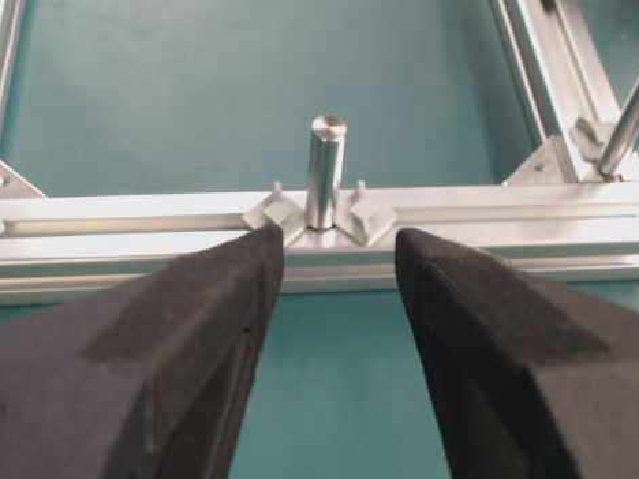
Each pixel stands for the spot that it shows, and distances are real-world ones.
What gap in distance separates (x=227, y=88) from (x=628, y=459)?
362 millimetres

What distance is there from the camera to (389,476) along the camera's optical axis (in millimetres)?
309

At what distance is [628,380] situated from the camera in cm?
7.4

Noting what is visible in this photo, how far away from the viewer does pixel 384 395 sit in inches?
12.86

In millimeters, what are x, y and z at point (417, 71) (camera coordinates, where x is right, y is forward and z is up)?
(48, 425, 83)

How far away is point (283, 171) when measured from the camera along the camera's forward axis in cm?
38.4

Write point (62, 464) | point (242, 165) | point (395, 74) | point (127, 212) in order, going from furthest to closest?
point (395, 74)
point (242, 165)
point (127, 212)
point (62, 464)

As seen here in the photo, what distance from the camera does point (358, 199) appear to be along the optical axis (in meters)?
0.34

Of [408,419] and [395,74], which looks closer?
[408,419]

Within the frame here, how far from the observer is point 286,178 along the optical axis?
0.38 meters

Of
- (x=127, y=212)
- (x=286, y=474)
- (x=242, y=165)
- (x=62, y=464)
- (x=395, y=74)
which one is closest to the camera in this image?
(x=62, y=464)

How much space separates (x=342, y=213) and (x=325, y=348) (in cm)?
5.3

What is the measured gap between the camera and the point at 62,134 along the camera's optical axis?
0.39m

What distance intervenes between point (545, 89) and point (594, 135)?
36mm

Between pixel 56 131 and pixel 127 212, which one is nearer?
pixel 127 212

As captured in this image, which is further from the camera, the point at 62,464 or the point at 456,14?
the point at 456,14

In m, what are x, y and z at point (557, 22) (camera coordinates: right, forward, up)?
(0.116, 0.420, 0.106)

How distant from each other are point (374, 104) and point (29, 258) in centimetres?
17.6

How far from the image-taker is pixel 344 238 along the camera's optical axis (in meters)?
0.34

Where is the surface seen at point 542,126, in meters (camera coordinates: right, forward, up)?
(0.102, 0.396, 0.052)

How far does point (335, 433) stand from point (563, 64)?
0.670ft

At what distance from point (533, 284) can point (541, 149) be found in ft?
0.93

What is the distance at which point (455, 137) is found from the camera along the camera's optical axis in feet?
1.32
